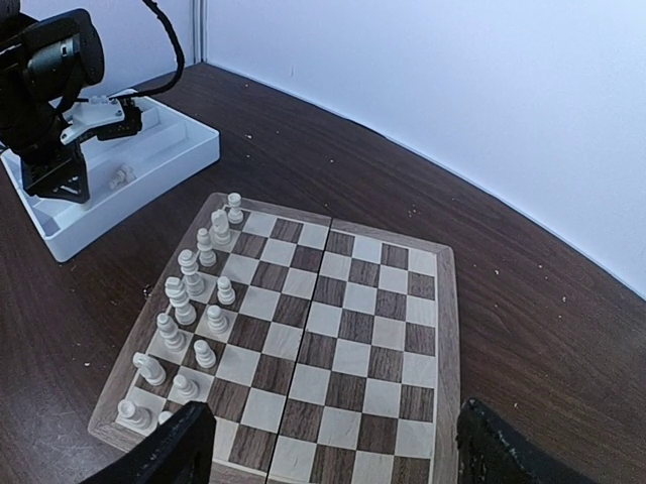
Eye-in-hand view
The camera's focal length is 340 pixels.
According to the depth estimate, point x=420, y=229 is 16.9 in from the camera.
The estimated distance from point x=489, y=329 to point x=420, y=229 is 6.1 in.
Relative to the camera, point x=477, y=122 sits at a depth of 19.4 in.
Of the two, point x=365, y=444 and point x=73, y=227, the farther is point x=73, y=227.
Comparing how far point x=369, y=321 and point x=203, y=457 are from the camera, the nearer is point x=203, y=457.
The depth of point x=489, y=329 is 13.3 in.
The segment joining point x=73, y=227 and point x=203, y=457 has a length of 13.0 in.
